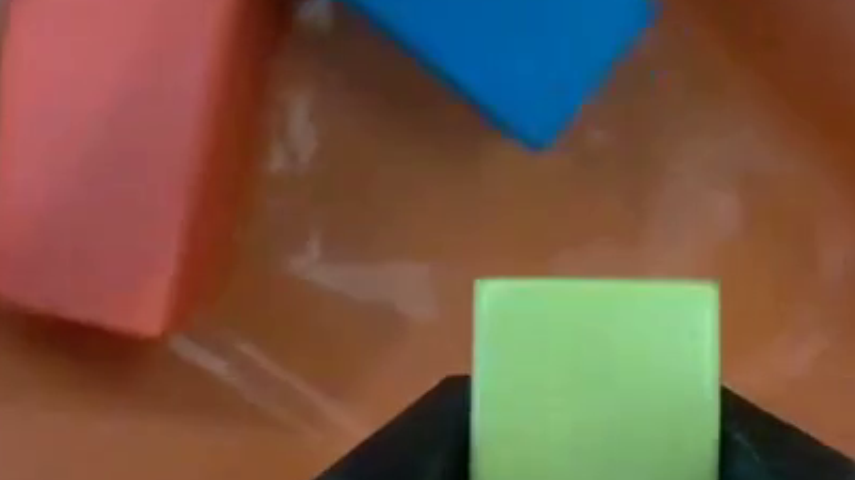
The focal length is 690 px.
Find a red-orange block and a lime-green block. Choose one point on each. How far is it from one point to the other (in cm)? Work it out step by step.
Red-orange block: at (141, 28), depth: about 10.1 cm
Lime-green block: at (595, 348), depth: about 8.2 cm
Gap across the image: about 7.9 cm
Depth gap = 10.1 - 8.2 = 1.9 cm
Distance = sqrt(gap across the image^2 + depth gap^2) = sqrt(7.9^2 + 1.9^2) = 8.1 cm
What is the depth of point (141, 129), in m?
0.107
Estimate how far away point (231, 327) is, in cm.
14.9
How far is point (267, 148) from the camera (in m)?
0.137
